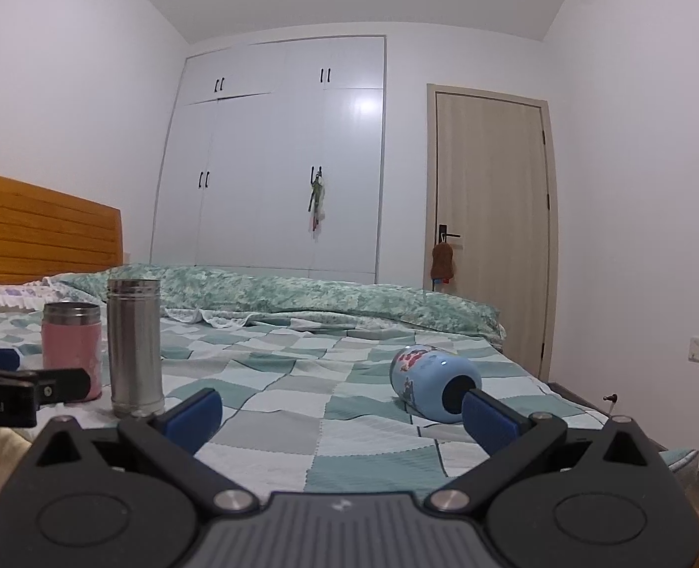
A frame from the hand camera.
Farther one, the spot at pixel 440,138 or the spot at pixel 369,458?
The spot at pixel 440,138.

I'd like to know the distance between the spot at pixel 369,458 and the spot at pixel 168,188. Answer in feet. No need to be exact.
9 feet.

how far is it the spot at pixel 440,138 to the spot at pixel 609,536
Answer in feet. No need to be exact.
8 feet.

